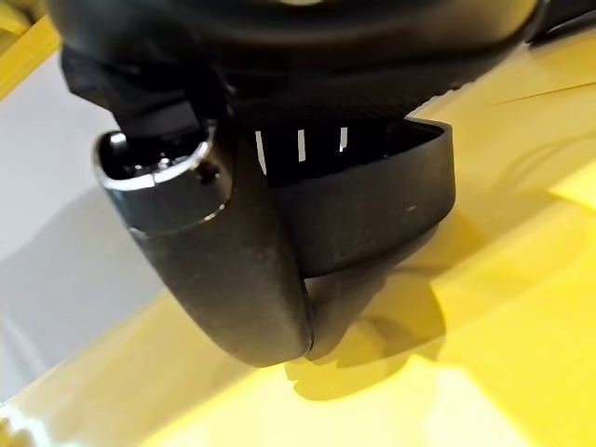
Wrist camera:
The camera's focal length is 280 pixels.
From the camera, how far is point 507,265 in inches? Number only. 3.1
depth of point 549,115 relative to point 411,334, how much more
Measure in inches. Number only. 1.7
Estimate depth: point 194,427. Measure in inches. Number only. 3.9
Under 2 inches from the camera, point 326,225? No.
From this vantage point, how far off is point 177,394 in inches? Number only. 4.7
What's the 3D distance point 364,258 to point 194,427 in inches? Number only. 3.4
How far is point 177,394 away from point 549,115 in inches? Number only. 8.0
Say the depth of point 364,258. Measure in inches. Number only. 3.1
